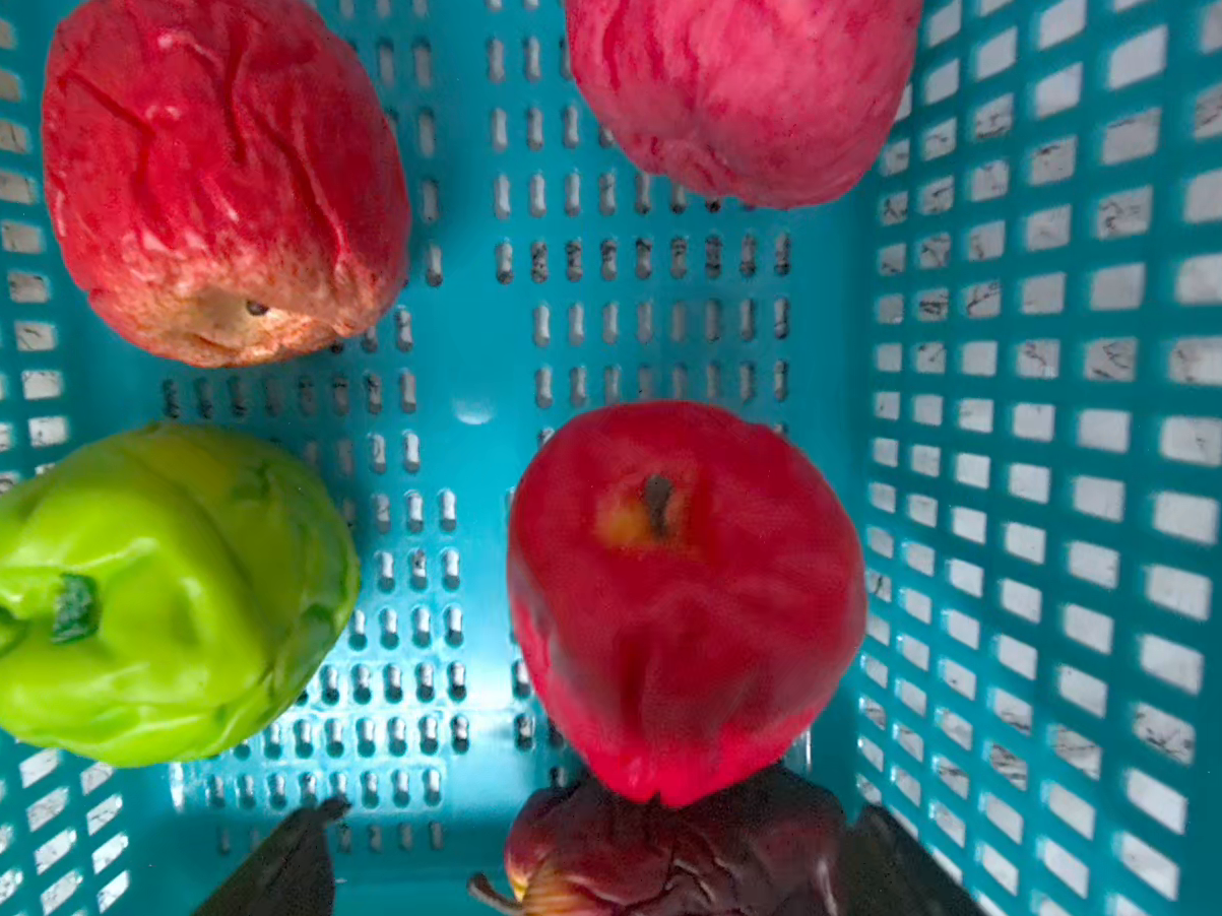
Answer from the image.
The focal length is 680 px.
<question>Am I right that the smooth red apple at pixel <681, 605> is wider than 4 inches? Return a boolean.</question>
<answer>False</answer>
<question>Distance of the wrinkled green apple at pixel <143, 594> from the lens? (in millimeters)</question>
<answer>About 129 millimeters</answer>
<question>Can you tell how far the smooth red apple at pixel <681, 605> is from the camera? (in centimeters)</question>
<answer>About 11.6 centimeters</answer>
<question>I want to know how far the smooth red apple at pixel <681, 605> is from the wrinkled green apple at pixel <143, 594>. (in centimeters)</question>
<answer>About 10.1 centimeters</answer>
